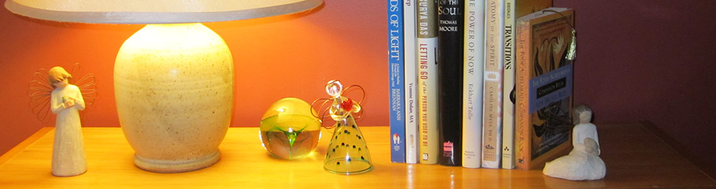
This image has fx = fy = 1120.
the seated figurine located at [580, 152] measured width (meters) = 0.07
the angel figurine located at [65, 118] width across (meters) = 0.07
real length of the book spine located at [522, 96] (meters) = 0.17
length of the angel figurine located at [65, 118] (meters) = 0.13
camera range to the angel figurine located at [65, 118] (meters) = 1.32
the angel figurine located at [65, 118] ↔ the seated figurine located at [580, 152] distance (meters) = 0.61
